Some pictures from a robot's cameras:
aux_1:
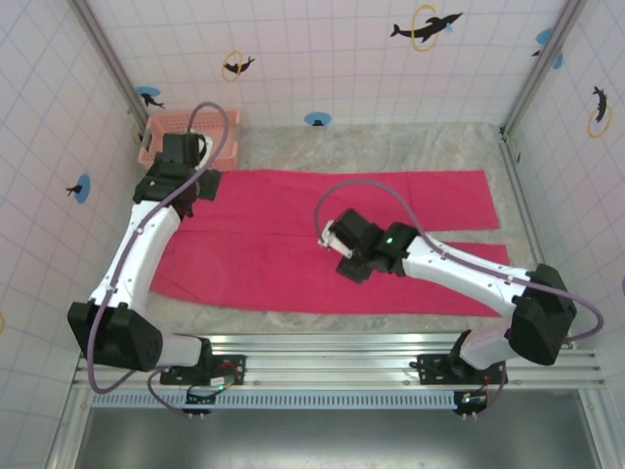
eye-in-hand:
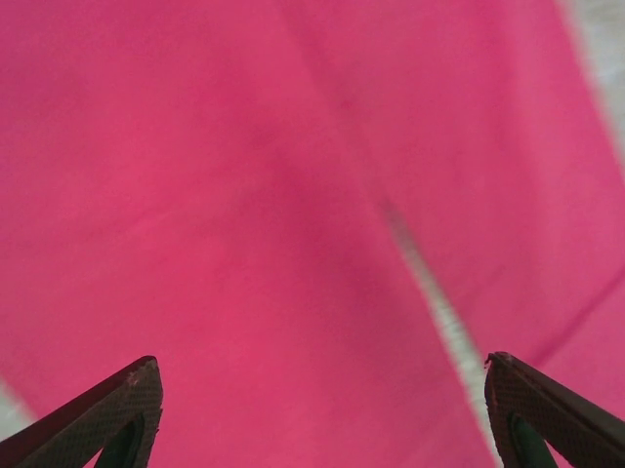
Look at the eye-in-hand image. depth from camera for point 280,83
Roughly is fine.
225 mm

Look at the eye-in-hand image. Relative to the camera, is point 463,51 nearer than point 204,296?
no

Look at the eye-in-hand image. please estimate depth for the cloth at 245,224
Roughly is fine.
220 mm

